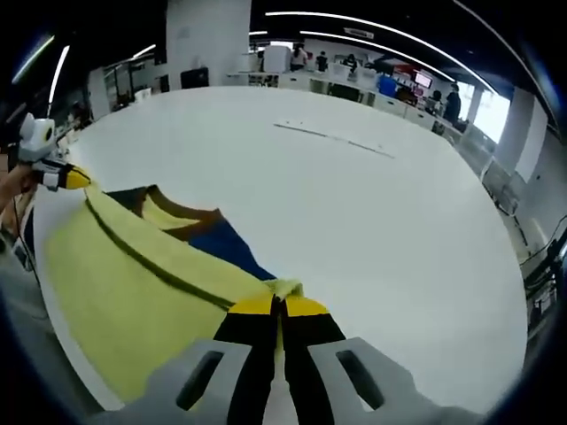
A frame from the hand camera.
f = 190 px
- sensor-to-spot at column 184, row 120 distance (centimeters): 44.9
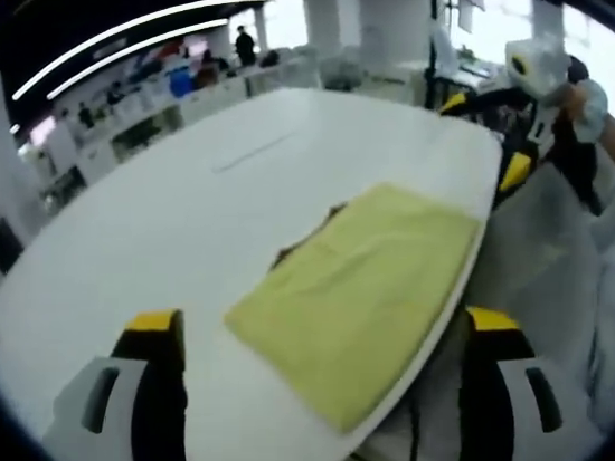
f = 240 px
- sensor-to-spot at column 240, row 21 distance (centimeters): 397.2
